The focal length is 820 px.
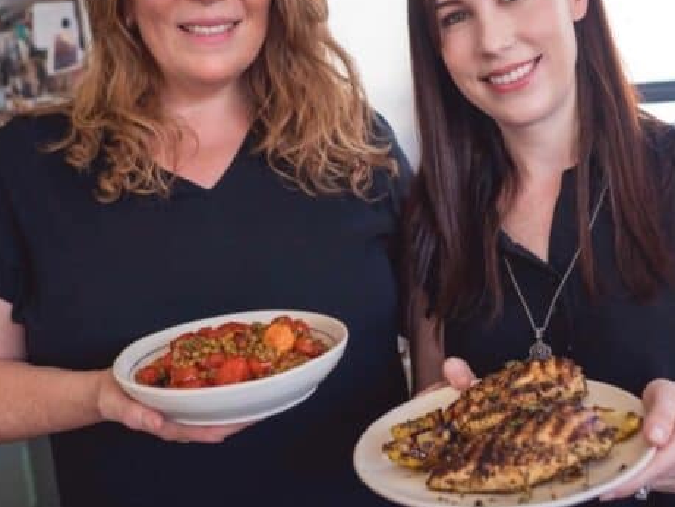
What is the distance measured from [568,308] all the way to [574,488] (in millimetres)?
357

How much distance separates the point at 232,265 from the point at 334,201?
17 cm

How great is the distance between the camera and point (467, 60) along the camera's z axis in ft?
3.48

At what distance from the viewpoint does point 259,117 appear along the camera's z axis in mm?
1218

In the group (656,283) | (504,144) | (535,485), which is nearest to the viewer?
(535,485)

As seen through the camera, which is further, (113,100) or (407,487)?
(113,100)

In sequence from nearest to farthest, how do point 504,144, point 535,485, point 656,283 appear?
point 535,485 → point 656,283 → point 504,144

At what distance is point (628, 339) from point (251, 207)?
529 millimetres

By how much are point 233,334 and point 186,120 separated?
0.41 m

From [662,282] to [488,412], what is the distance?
1.03 ft

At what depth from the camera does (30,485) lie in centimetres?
330

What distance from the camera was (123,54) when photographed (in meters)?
1.18

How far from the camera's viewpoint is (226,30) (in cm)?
111

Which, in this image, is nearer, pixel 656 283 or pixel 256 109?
pixel 656 283

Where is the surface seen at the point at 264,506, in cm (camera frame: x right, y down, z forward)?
(-10, 34, 112)

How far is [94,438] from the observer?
3.77 ft

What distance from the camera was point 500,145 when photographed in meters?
1.22

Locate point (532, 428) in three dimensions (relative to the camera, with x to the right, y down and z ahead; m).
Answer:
(0.20, 0.18, 0.83)

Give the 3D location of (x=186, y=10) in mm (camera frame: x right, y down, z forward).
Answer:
(-201, -324, 1081)

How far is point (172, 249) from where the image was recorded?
111 cm

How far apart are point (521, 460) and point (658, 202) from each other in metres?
0.43

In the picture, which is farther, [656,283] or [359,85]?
[359,85]

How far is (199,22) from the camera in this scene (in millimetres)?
1094
